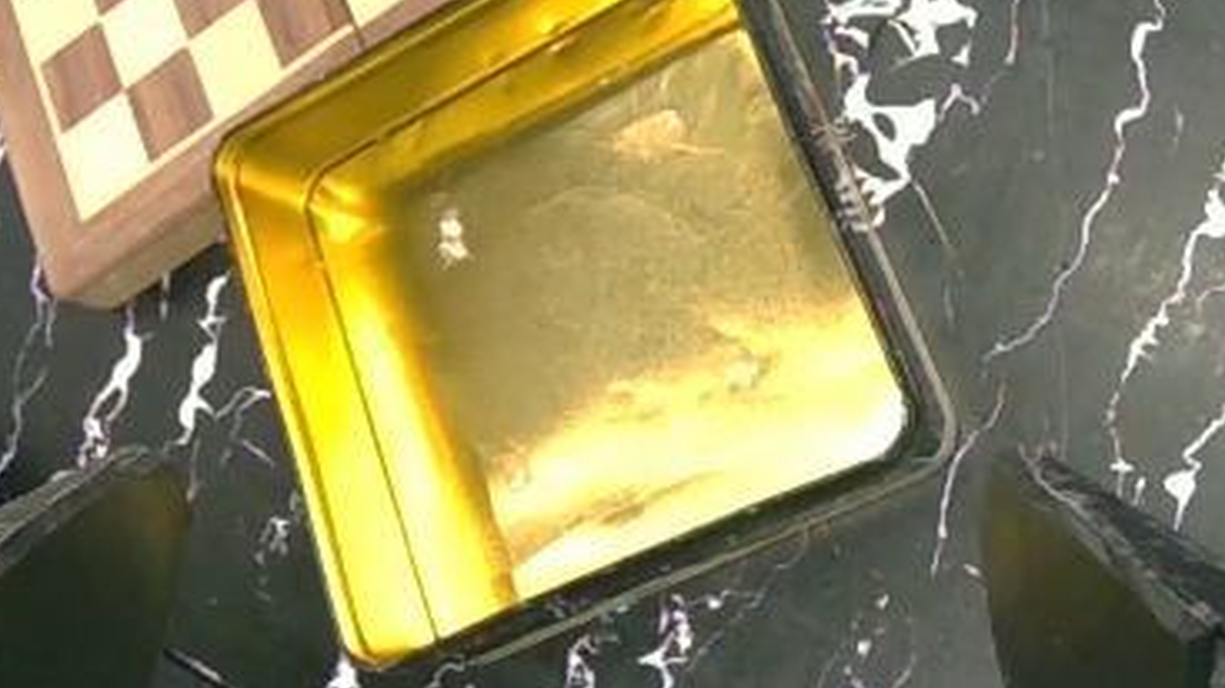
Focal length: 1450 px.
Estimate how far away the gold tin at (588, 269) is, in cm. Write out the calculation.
Physical span: about 16.7 cm
Edge pixels: (280, 405), (812, 171)
Span in pixels = sqrt((812 - 280)^2 + (405 - 171)^2) = 581 px
Depth = focal length * physical span / span in pixels = 1450 * 16.7 / 581 = 41.7 cm
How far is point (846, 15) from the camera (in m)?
0.42
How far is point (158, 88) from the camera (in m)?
0.49
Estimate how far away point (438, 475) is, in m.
0.45
